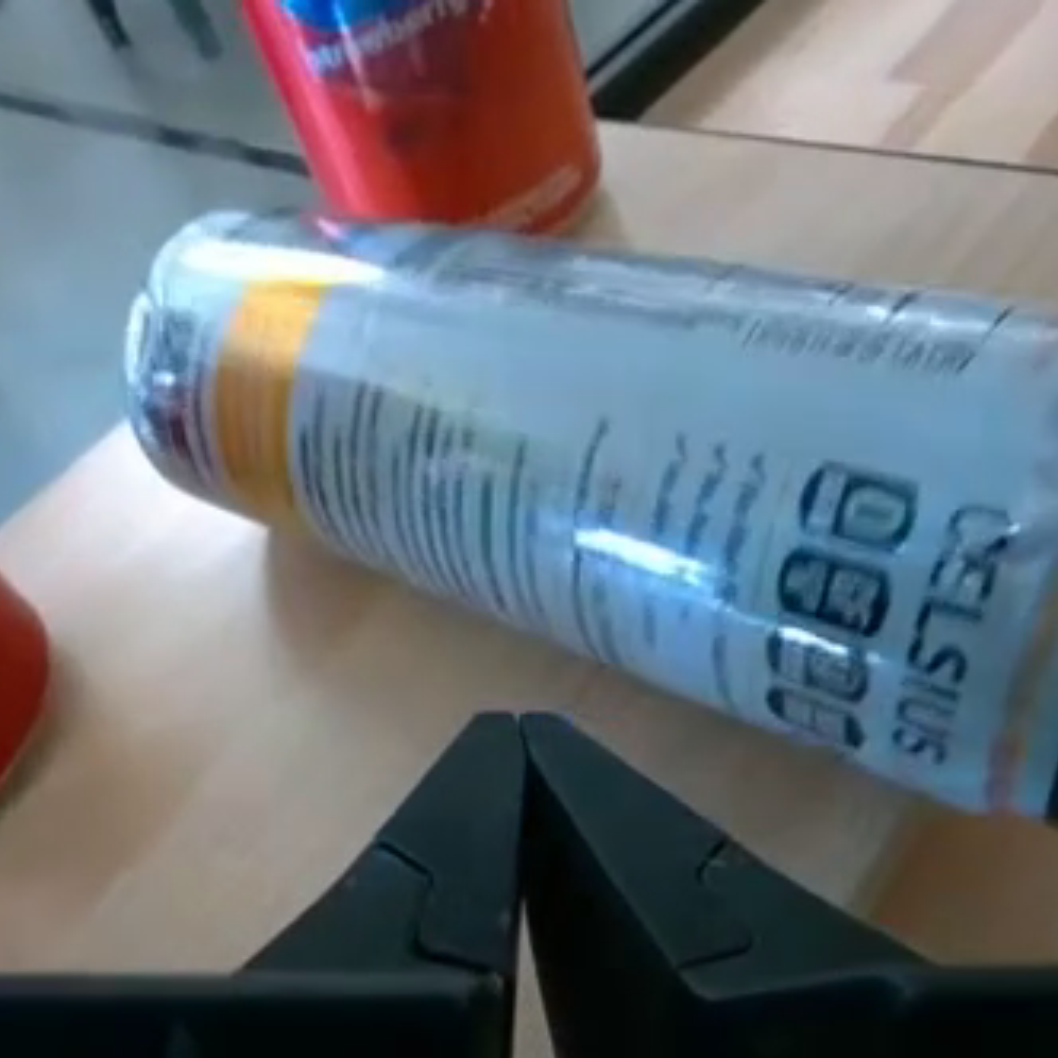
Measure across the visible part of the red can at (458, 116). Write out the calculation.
Actual size ≈ 6.5 cm
Edges: (291, 116), (591, 116)
Apparent size = 591 − 291 = 300 px
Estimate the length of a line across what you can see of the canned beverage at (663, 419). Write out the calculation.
Actual size ≈ 5.3 cm
Edges: (572, 647), (725, 266)
Apparent size = √((725 − 572)² + (647 − 266)²) = 411 px
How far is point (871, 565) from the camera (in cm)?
10.6
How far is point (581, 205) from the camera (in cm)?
23.9
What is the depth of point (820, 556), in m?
0.11
